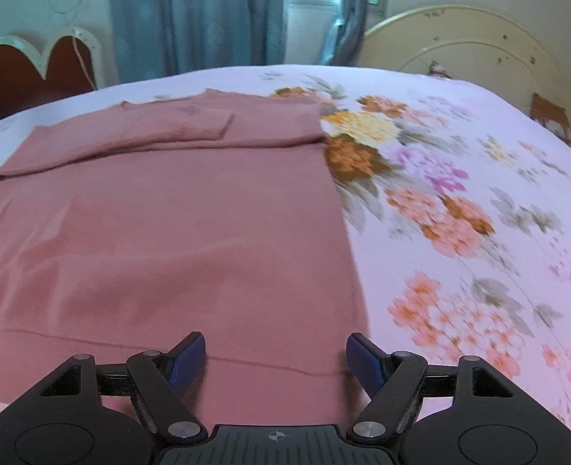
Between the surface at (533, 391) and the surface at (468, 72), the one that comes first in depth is the surface at (533, 391).
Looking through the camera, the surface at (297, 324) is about 18 cm away.
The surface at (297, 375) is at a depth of 16 cm.
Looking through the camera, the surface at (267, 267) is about 21 cm away.
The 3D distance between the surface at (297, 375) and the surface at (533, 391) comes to 17 cm.
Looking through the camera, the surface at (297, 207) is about 27 cm away.
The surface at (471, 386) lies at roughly 7 cm from the camera.
